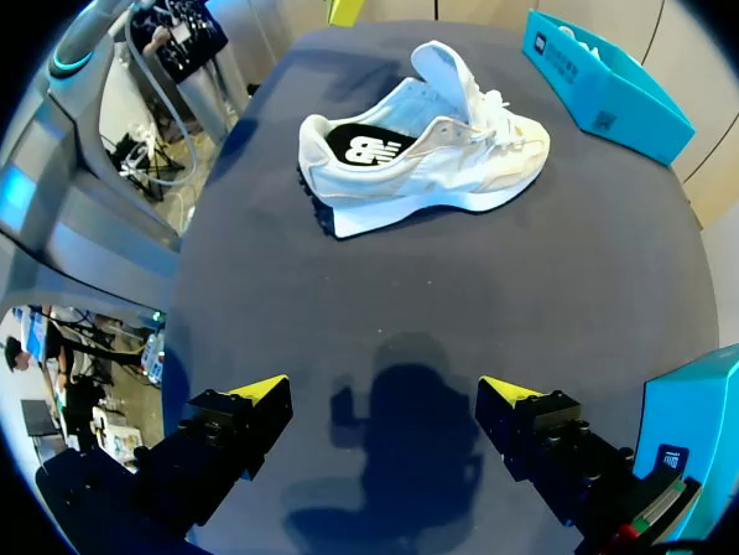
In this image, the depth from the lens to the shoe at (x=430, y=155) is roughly 19.0 centimetres.
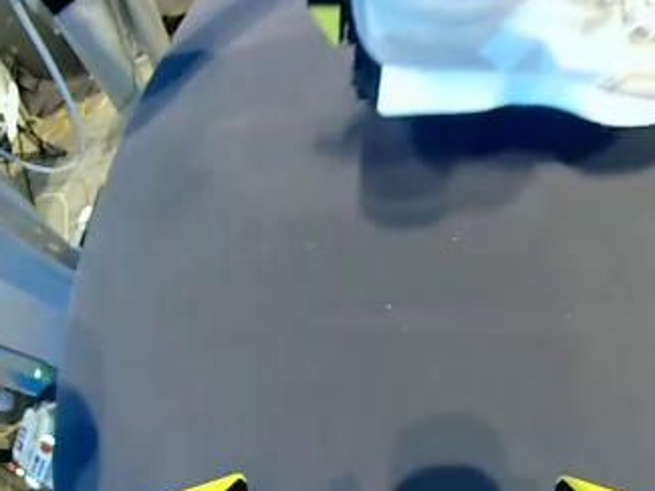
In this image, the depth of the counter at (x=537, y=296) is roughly 24.6 centimetres.
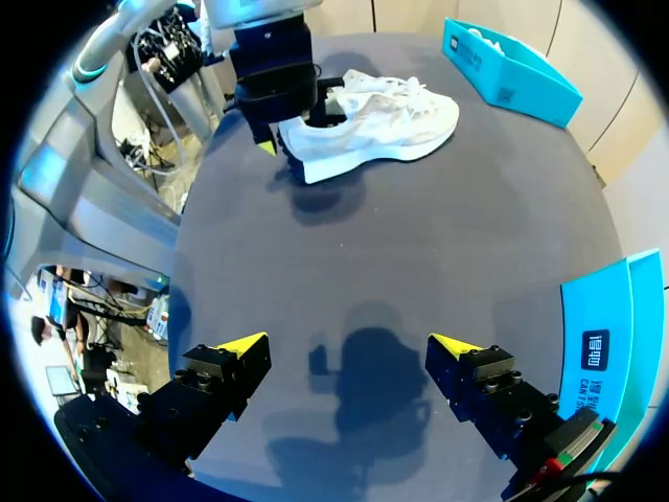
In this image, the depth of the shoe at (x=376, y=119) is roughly 22.9 centimetres.
